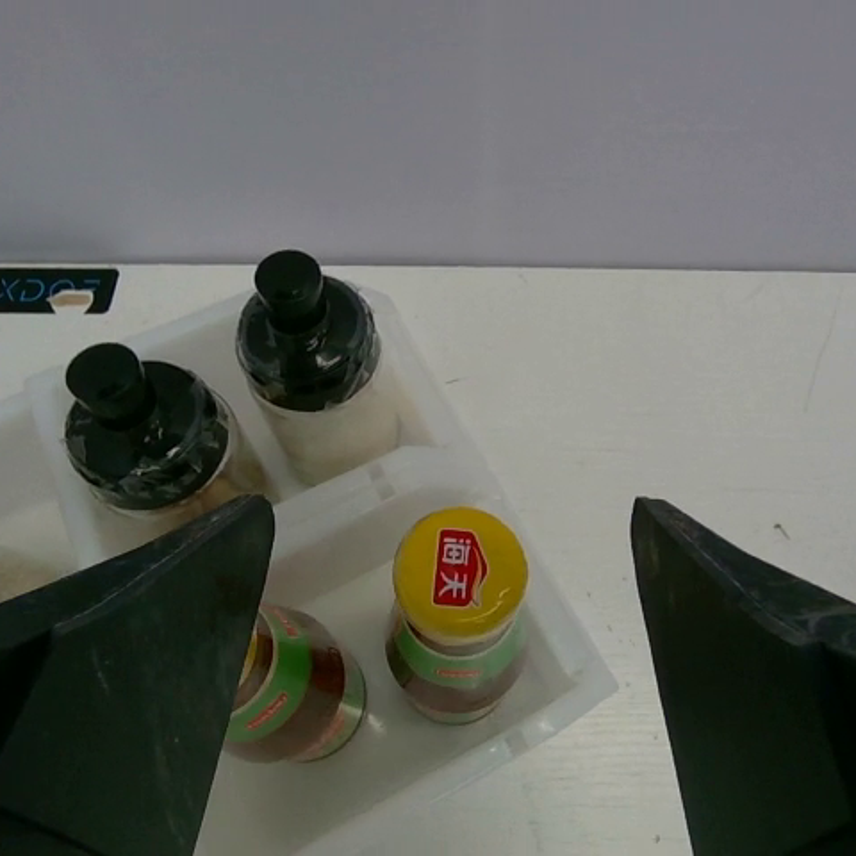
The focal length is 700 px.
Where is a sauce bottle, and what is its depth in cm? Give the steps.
Location: (305, 330)
Edge pixels: (252, 388), (377, 332)
Size in pixels = √((377 - 252)² + (388 - 332)²) = 137 px
Real size ≈ 5.8 cm
Distance = focal length × real size / size in pixels = 700 × 5.8 / 137 = 29.6 cm
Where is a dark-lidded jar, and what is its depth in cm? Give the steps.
Location: (156, 444)
Edge pixels: (78, 473), (218, 398)
Size in pixels = √((218 - 78)² + (473 - 398)²) = 159 px
Real size ≈ 5.8 cm
Distance = focal length × real size / size in pixels = 700 × 5.8 / 159 = 25.5 cm
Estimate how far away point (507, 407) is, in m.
0.402
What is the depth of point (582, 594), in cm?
35.8
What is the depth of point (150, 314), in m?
0.430
